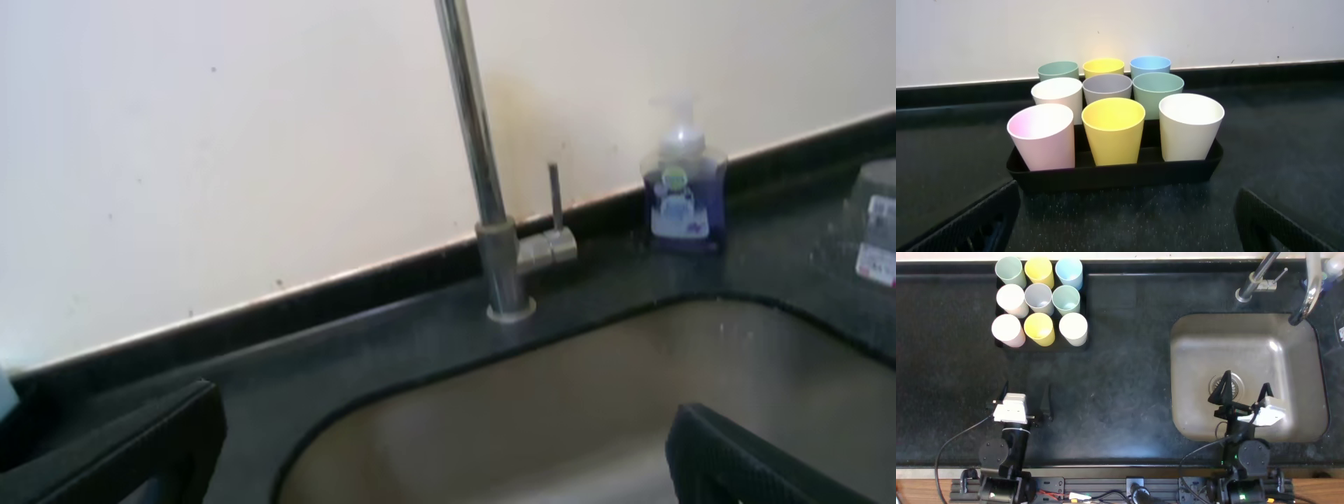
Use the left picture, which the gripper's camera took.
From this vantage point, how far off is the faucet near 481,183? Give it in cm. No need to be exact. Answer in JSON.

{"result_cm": 36}

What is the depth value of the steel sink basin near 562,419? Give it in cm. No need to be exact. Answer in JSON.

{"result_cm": 30}

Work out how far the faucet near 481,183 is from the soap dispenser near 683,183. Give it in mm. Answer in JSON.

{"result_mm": 179}

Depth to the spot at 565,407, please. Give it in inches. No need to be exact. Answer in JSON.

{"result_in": 12}

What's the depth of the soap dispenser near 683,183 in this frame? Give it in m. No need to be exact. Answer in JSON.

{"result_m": 0.39}

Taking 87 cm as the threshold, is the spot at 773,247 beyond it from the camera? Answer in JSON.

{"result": false}

